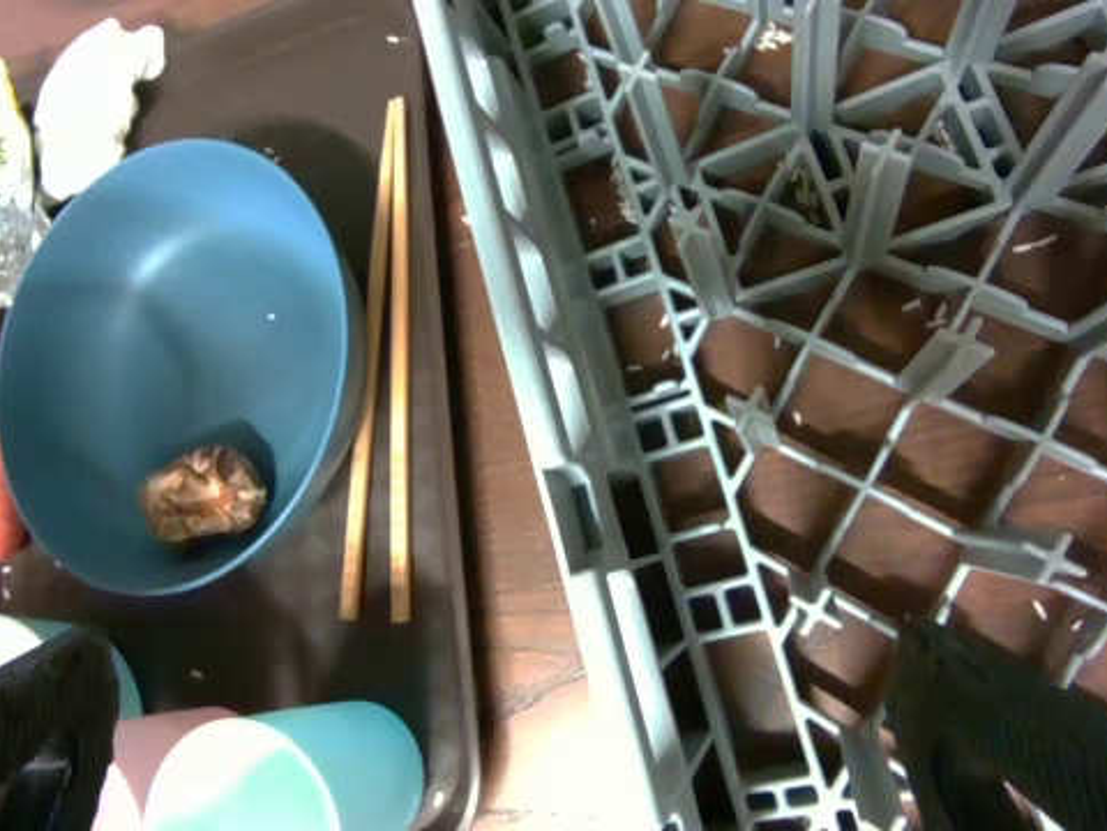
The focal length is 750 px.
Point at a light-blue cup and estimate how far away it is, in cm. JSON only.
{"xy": [312, 769], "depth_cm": 23.6}
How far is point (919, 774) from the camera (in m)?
0.087
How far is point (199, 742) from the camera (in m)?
0.251
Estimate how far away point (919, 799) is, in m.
0.086
